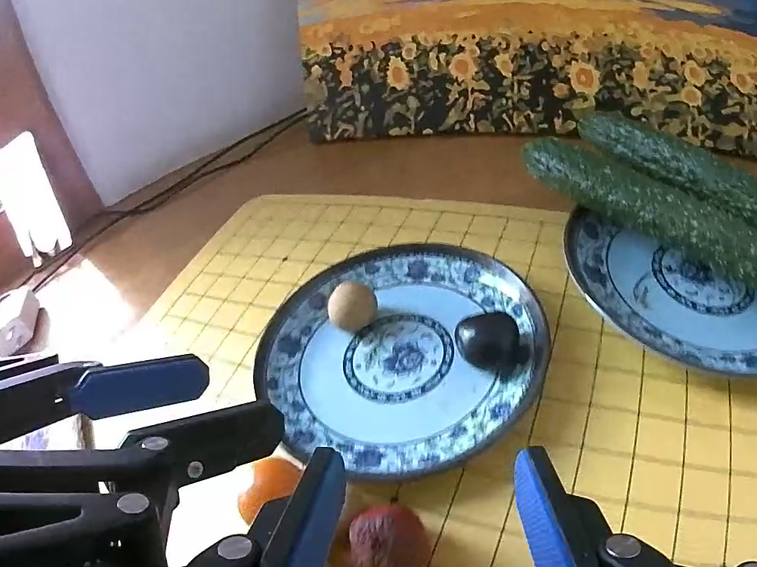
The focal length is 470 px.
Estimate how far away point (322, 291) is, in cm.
26.4
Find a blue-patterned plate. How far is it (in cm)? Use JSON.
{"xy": [391, 395], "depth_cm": 21.9}
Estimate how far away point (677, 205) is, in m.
0.22
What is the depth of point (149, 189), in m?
0.47
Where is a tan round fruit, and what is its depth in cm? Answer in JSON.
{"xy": [353, 303], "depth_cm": 23.6}
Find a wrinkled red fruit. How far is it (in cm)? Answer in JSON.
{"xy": [391, 545], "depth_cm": 14.9}
